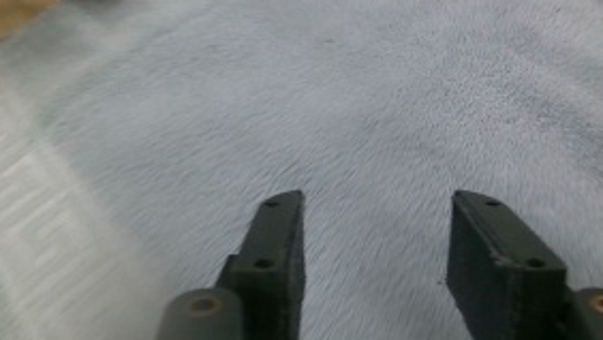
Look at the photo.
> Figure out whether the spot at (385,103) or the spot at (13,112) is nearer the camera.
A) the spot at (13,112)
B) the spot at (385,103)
B) the spot at (385,103)
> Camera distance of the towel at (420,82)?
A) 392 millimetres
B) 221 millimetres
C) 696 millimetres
B) 221 millimetres
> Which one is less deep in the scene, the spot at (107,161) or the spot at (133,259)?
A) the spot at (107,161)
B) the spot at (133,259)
B) the spot at (133,259)
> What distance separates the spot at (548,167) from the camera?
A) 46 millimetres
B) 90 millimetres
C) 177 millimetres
C) 177 millimetres
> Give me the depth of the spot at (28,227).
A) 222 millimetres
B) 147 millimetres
A) 222 millimetres
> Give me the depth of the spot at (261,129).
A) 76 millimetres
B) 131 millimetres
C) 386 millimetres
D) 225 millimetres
D) 225 millimetres
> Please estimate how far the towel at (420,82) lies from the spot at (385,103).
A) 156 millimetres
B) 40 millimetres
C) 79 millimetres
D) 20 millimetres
D) 20 millimetres
